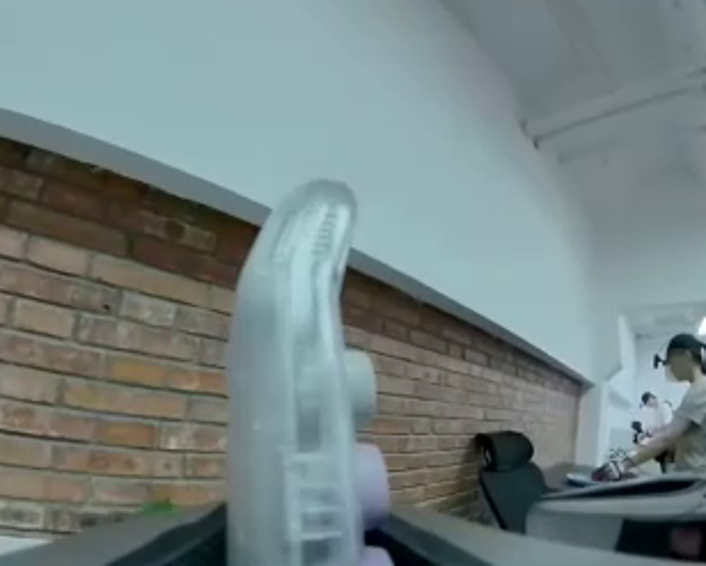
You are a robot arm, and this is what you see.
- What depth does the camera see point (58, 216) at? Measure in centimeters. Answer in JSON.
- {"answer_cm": 47.7}
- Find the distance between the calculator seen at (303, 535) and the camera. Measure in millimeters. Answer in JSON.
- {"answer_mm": 66}
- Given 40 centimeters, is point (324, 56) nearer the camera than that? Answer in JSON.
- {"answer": false}
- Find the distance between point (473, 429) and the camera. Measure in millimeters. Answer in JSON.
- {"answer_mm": 1314}
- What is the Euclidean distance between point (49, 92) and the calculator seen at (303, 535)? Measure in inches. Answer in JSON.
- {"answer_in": 25.6}
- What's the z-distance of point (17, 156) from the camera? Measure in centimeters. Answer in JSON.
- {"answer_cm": 43.5}
